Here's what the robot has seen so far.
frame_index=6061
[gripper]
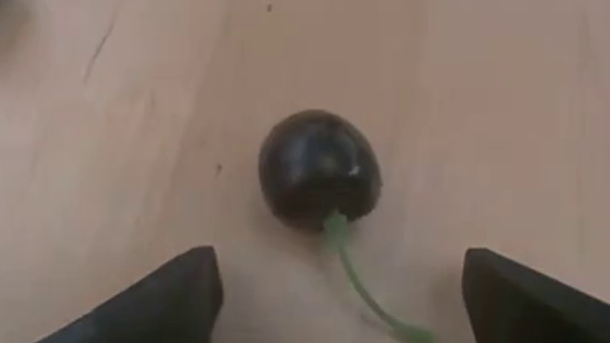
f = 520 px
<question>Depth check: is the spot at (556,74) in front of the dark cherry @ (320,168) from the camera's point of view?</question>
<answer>No.</answer>
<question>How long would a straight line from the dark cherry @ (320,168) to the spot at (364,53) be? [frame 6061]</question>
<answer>4.6cm.</answer>
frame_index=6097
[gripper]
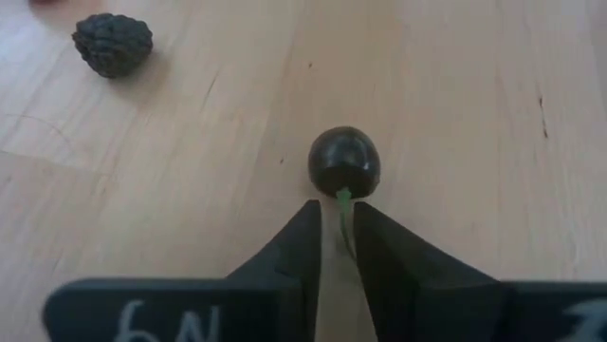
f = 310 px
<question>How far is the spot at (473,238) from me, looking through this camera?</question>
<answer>11.0cm.</answer>
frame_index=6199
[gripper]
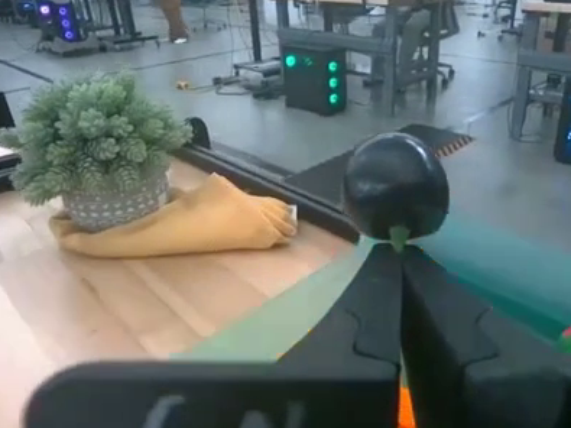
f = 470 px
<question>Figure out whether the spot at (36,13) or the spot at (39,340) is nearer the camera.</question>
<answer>The spot at (39,340).</answer>
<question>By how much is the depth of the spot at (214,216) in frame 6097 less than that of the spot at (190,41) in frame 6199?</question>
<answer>522.1cm.</answer>
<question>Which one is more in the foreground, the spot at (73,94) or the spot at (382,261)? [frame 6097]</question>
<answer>The spot at (382,261).</answer>
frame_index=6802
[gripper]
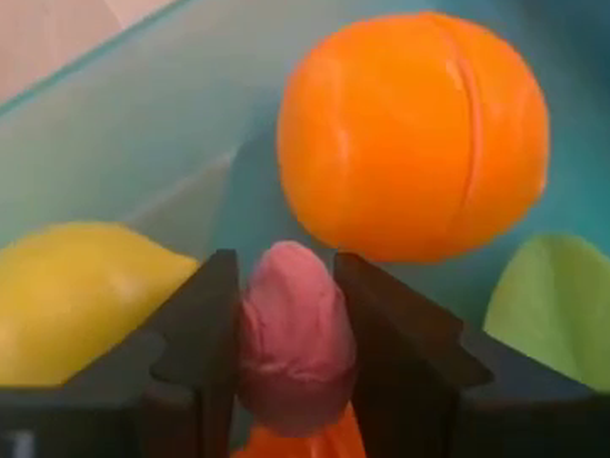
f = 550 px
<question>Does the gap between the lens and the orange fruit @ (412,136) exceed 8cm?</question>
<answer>Yes.</answer>
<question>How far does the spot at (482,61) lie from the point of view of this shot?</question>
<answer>10.4cm.</answer>
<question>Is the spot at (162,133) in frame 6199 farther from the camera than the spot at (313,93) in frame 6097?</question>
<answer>Yes.</answer>
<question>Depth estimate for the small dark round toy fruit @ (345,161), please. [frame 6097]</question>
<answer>9.6cm.</answer>
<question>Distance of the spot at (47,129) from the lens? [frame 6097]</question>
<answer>11.2cm.</answer>
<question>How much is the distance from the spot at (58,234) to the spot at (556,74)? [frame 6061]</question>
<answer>12.7cm.</answer>
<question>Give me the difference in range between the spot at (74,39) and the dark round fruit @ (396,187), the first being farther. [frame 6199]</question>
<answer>525.4cm.</answer>
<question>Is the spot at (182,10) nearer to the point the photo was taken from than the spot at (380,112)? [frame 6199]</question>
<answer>No.</answer>
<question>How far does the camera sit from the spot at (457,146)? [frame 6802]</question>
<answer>10.4cm.</answer>
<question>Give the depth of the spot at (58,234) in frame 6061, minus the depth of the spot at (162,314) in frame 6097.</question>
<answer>7.3cm.</answer>
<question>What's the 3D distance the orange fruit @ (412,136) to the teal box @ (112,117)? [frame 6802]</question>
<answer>8.7cm.</answer>
